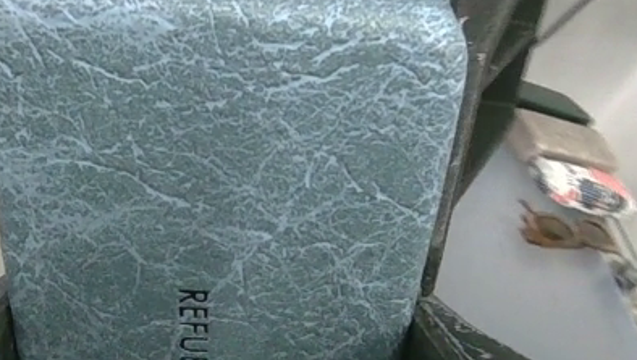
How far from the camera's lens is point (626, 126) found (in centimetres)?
125.6

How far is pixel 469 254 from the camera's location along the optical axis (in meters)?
0.696

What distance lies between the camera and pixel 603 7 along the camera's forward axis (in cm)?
105.7

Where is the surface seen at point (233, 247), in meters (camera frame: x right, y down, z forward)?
(-0.013, 0.010, 0.101)

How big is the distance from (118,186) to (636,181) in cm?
141.7

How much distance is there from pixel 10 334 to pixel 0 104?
0.132 feet

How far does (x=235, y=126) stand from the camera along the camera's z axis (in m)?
0.091

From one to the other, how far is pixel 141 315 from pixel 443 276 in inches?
22.36

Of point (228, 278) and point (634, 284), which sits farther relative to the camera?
point (634, 284)

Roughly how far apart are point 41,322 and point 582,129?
0.939 m

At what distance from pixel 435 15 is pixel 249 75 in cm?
2.4

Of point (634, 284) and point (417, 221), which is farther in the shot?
point (634, 284)

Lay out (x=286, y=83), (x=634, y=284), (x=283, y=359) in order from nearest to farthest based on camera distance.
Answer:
(x=286, y=83) < (x=283, y=359) < (x=634, y=284)

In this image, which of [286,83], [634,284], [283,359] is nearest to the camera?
[286,83]

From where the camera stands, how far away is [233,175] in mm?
95

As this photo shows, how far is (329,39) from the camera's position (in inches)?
3.43

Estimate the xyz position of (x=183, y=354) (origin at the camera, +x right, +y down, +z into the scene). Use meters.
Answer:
(-0.022, 0.028, 0.110)

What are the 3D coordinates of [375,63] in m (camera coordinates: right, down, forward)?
(0.007, -0.014, 0.089)

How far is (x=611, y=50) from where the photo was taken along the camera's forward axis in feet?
3.682

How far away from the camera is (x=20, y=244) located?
0.099 meters

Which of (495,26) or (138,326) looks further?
(495,26)

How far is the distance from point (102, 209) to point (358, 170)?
36 millimetres

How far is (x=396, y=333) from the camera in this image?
0.110 m
